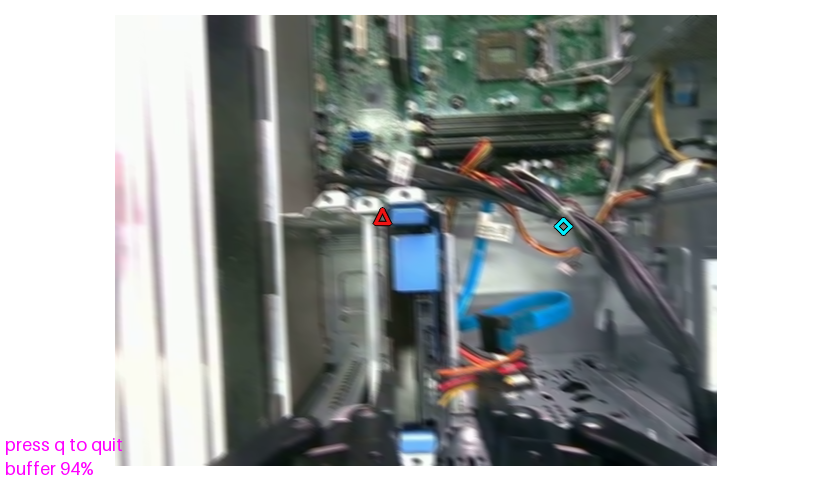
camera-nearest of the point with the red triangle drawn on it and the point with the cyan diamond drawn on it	the point with the red triangle drawn on it
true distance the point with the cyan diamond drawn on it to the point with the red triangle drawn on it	8.2 inches
